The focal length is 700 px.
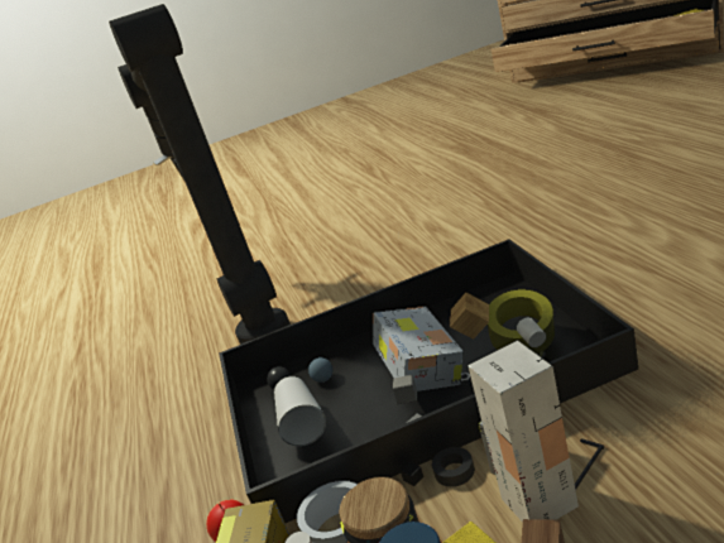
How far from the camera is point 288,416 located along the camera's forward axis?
116.4 centimetres

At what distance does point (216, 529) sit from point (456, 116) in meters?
1.82

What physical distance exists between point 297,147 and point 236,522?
76.17 inches

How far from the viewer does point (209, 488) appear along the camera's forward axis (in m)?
1.09

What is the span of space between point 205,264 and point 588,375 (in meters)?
1.16

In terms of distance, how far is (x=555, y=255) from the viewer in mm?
1423

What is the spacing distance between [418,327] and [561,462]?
1.317 ft

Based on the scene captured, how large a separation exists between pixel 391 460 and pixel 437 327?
0.27 m

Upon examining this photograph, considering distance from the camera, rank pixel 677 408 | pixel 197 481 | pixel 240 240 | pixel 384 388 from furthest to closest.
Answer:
pixel 240 240
pixel 384 388
pixel 197 481
pixel 677 408

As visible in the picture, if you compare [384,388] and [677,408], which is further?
[384,388]

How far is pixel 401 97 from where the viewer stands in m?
2.89

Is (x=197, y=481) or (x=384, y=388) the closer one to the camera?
(x=197, y=481)

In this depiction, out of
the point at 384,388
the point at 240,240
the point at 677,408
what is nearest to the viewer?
the point at 677,408

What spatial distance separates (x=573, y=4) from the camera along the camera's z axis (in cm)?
237.8

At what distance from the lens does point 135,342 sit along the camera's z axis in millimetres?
1598

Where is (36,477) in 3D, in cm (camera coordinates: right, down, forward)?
(-57.3, 36.3, 124.3)

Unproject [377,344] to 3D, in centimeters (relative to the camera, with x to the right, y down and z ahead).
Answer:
(2.7, 12.7, 122.9)

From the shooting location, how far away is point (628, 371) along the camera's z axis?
1.05 meters

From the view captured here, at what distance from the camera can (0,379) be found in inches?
63.90

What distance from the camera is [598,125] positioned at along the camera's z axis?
199.9cm

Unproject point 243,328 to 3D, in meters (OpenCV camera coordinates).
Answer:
(-0.243, 0.118, 1.440)

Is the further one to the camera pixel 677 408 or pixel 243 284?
pixel 243 284

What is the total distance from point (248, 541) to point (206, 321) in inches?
31.10
